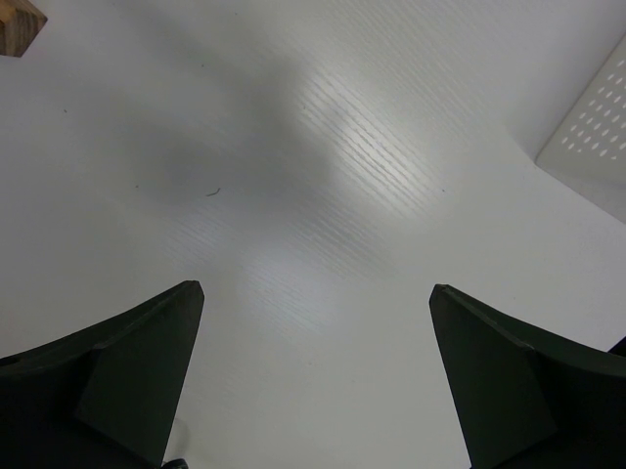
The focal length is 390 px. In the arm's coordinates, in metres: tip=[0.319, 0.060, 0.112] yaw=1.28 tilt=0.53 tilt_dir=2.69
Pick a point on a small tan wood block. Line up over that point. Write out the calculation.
Small tan wood block: at (22, 21)
Where the gripper would land: (297, 208)
Error right in the image ≈ -0.144 m
Error up in the image ≈ 0.112 m
Image right, in the arm's axes = (cos(yaw), sin(yaw)) = (cos(1.28), sin(1.28)) = (0.287, 0.958)
Image up, in the arm's axes = (-sin(yaw), cos(yaw)) = (-0.958, 0.287)
Move = error right × image right + error up × image up = -0.144 × (0.287, 0.958) + 0.112 × (-0.958, 0.287) = (-0.149, -0.106) m
Goal = tip + move = (0.319, 0.060) + (-0.149, -0.106) = (0.170, -0.046) m
Distance to move = √((-0.149)² + (-0.106)²) = 0.183 m
Lined up before the move (within 0.02 m)? 0.183 ≥ 0.02, so no
